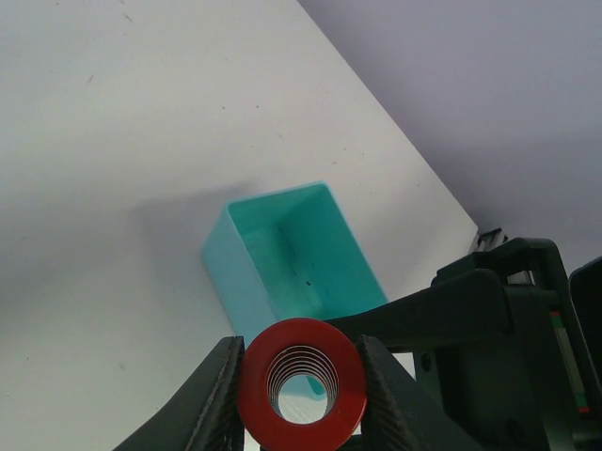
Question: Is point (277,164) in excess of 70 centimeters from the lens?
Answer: no

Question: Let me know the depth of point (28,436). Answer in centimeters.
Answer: 20 centimeters

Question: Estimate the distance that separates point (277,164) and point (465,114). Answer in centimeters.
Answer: 35 centimeters

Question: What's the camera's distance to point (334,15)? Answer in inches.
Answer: 24 inches

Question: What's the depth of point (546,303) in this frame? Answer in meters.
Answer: 0.11 meters

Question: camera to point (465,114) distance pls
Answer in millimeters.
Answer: 575 millimeters

